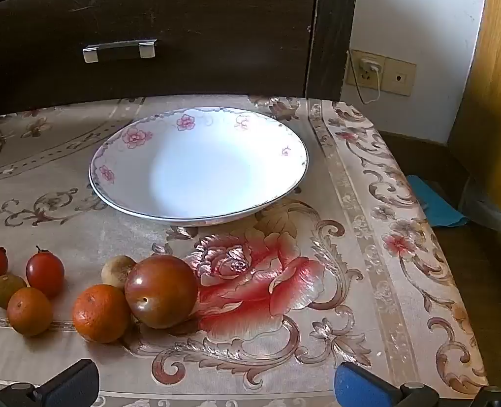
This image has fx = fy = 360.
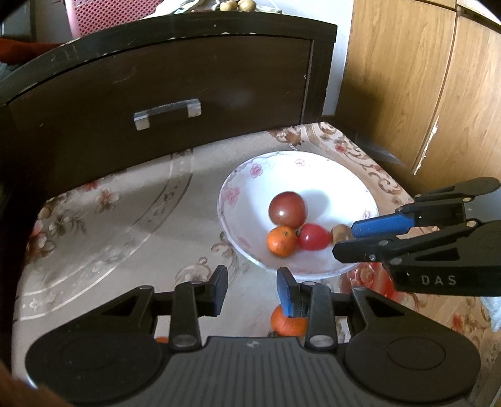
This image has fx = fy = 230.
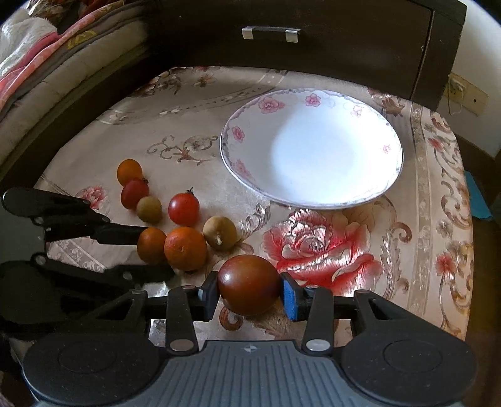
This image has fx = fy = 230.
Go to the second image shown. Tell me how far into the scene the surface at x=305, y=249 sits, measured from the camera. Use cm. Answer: 23.5 cm
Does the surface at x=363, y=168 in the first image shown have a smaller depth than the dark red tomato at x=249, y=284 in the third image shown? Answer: no
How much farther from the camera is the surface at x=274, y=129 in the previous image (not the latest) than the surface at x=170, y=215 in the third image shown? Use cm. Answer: 17.6 cm
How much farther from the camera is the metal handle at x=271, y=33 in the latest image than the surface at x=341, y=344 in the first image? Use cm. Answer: 6.3 cm
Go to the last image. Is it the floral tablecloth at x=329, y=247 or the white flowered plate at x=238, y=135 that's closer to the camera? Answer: the floral tablecloth
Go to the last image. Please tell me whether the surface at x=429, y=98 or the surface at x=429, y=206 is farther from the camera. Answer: the surface at x=429, y=98
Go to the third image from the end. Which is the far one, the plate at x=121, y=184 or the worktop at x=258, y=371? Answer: the plate
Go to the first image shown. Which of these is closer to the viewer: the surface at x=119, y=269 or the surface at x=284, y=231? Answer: the surface at x=119, y=269
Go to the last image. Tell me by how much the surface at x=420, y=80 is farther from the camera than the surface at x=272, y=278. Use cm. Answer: 9.5 cm
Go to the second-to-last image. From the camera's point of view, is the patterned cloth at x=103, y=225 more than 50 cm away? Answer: no
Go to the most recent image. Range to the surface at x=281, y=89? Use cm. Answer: 31.4 cm
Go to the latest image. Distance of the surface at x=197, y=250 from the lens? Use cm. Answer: 17.5 cm
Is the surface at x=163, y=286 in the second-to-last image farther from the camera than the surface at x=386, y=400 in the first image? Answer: yes
